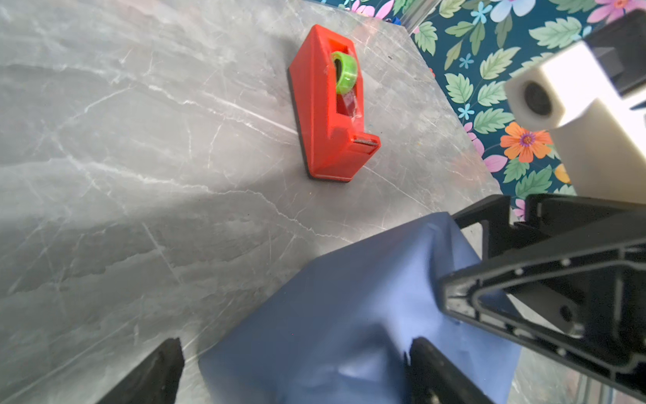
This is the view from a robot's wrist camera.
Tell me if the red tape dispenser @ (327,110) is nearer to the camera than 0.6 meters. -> yes
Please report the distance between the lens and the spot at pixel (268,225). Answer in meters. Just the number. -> 0.241
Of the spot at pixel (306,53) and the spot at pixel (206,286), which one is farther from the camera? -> spot at pixel (306,53)
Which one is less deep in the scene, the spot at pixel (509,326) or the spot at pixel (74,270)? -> spot at pixel (509,326)
